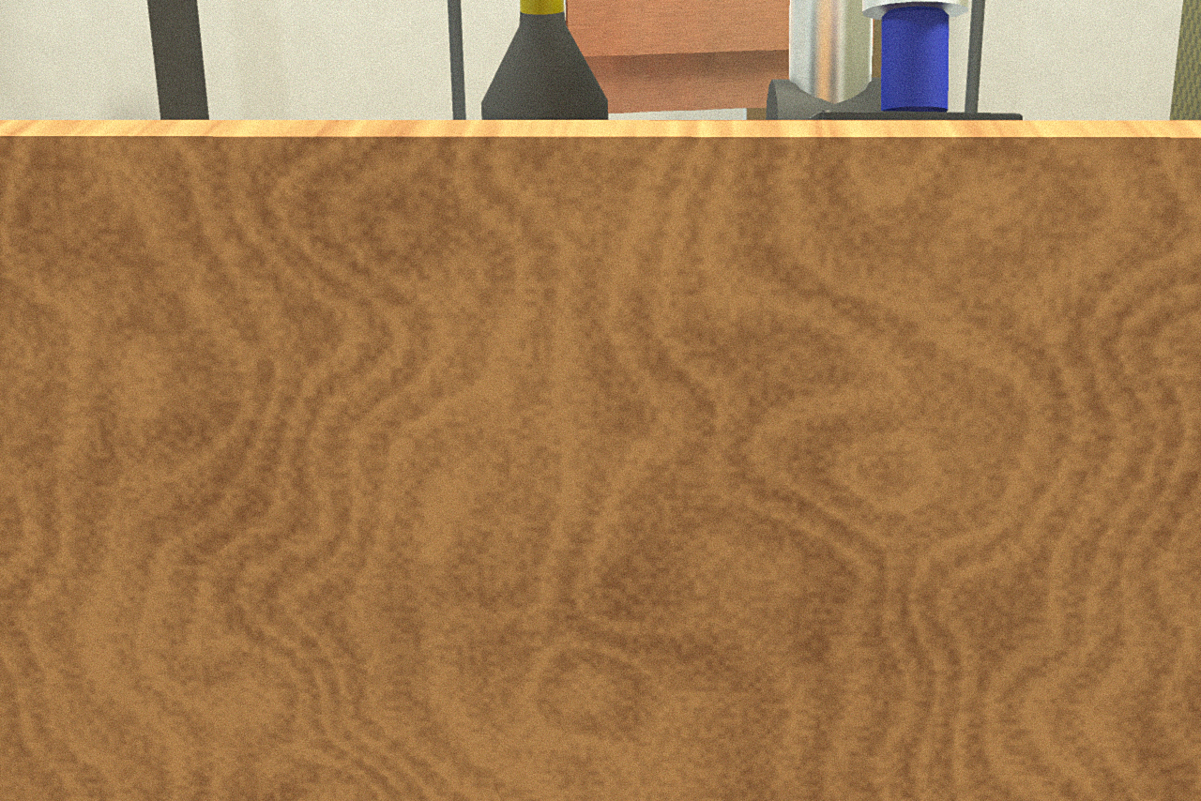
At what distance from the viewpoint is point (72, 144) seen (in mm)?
504

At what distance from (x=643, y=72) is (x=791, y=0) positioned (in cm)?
32.7

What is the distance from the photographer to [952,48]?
13.763ft

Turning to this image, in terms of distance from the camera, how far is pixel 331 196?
505mm

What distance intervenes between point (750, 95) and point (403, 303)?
3.880 feet

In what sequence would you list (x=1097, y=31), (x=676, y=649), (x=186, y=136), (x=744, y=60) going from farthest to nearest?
1. (x=1097, y=31)
2. (x=744, y=60)
3. (x=676, y=649)
4. (x=186, y=136)

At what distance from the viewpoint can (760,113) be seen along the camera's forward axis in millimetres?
3575

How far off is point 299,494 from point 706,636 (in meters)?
0.14

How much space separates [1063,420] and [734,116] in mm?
3780

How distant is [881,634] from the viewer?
550 mm

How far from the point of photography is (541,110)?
115.4 centimetres

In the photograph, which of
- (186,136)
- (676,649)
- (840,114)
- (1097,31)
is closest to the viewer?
(186,136)

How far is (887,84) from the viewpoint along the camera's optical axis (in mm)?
1035

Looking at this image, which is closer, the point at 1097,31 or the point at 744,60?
the point at 744,60

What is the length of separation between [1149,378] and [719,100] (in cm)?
117.4

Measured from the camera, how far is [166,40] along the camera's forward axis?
318.7 cm

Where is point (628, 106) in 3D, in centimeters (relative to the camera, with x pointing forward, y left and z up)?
(164.2, -2.6, 28.0)

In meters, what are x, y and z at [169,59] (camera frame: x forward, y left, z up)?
(3.200, 0.800, 0.633)

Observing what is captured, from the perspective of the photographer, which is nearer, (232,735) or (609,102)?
(232,735)

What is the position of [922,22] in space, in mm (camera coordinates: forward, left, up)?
(1023, -191, 225)

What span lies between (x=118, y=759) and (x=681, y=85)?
1.16 metres

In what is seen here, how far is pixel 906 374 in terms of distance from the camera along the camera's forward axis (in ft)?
1.69

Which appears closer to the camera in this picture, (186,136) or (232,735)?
(186,136)
